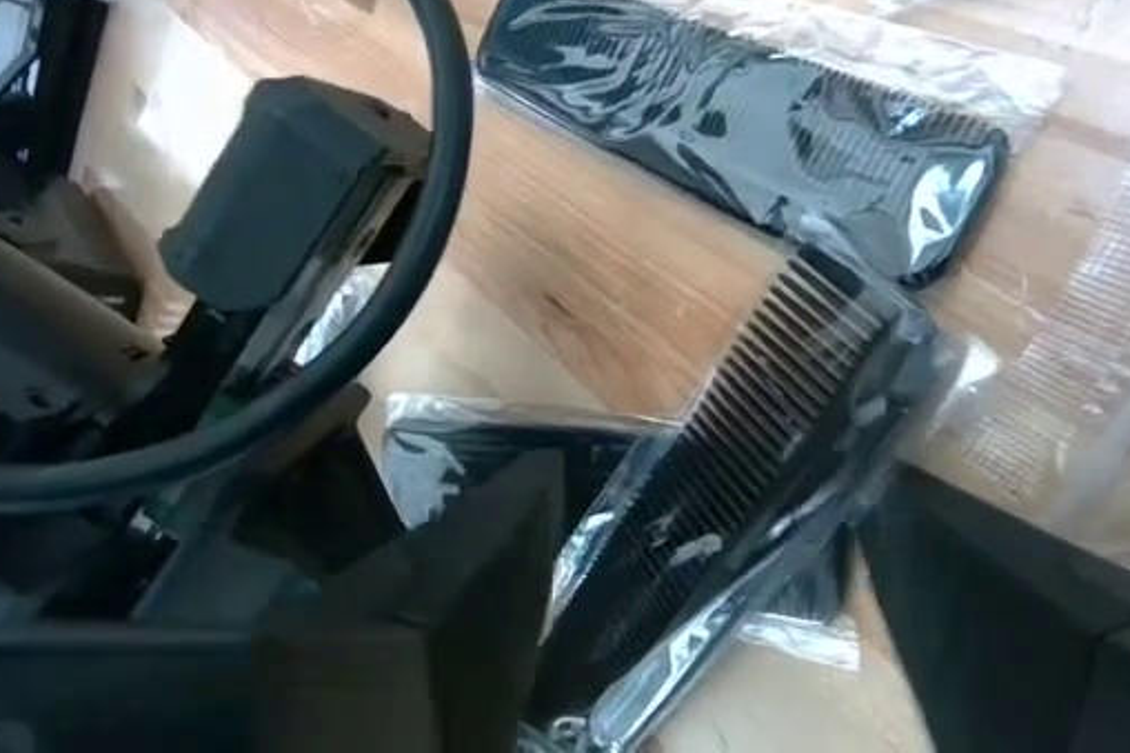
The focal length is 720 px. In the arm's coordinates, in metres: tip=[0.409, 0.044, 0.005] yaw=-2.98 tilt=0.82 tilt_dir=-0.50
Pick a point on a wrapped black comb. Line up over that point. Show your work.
Wrapped black comb: pixel (787, 454)
Where the gripper would land: (752, 475)
Offset right in the image: about 0.007 m
Offset up in the image: about 0.004 m
Image right, in the arm's axes = (cos(yaw), sin(yaw)) = (cos(-2.98), sin(-2.98)) = (-0.987, -0.161)
Image up, in the arm's axes = (-sin(yaw), cos(yaw)) = (0.161, -0.987)
Move = offset right * image right + offset up * image up = 0.007 * (-0.987, -0.161) + 0.004 * (0.161, -0.987) = (-0.006, -0.005) m
Goal = tip + move = (0.409, 0.044) + (-0.006, -0.005) = (0.403, 0.039) m
Length of the move = sqrt((-0.006)^2 + (-0.005)^2) = 0.008 m
Lined up before moving (within 0.02 m)? 0.008 < 0.02, so yes
